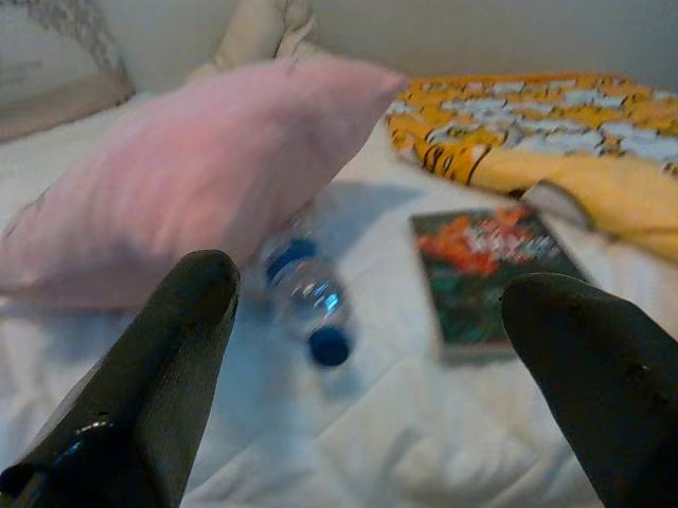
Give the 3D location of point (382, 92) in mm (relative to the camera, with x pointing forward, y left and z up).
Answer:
(468, -48, 171)

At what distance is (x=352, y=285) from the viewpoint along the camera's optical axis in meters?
0.384

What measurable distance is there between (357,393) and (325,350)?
46 mm

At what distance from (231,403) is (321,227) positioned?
0.237 metres

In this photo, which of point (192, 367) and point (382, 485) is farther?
point (382, 485)

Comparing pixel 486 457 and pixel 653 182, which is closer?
pixel 486 457

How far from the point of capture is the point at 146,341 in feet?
0.216

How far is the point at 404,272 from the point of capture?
39.4cm

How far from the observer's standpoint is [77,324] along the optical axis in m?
0.357

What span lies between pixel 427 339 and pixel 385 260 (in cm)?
10.7

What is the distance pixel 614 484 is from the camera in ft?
0.230

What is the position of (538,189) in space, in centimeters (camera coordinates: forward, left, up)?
(48.7, -22.7, 6.8)

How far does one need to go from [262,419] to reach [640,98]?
1.089 metres

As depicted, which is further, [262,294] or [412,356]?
[262,294]

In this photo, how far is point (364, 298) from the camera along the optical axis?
367mm

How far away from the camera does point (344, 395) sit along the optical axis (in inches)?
11.83

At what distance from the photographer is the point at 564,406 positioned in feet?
0.271

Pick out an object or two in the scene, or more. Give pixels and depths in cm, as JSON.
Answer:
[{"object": "blue cap", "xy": [329, 346], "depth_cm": 27.9}]
